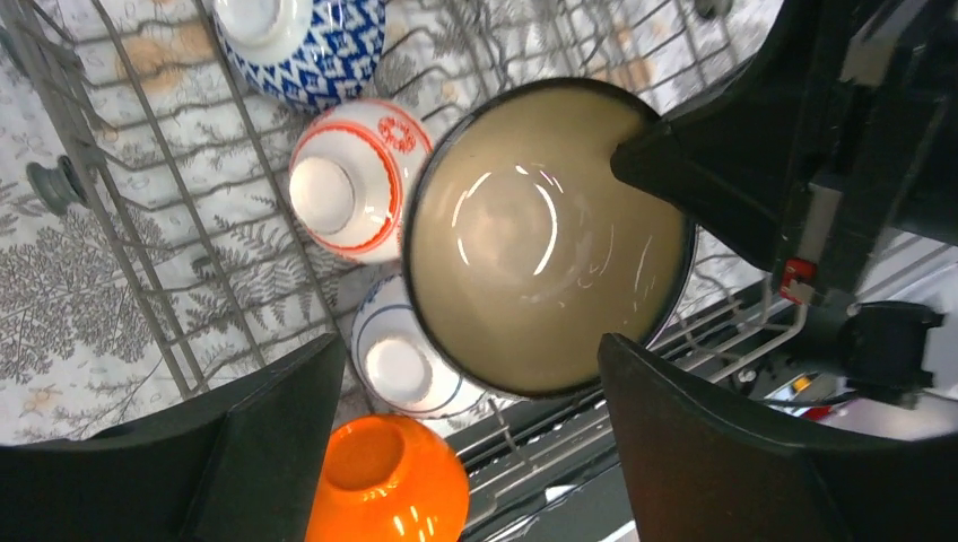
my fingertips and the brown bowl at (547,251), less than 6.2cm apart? no
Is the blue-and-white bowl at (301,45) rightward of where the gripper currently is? no
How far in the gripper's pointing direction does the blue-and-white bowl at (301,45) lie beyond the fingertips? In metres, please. 0.204
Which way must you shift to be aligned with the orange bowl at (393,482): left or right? left
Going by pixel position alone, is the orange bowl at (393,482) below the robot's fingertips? yes
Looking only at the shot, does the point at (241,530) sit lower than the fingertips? yes
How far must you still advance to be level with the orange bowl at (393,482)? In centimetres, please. 0.6
